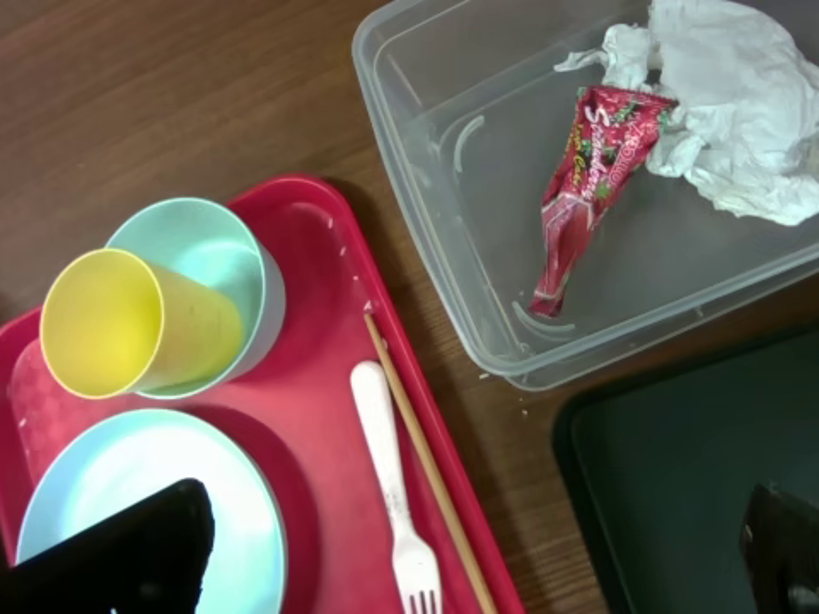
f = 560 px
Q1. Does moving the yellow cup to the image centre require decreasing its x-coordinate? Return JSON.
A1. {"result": "no"}

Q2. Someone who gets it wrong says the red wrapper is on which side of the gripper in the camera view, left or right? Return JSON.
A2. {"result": "left"}

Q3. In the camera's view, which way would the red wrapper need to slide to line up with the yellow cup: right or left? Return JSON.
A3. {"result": "left"}

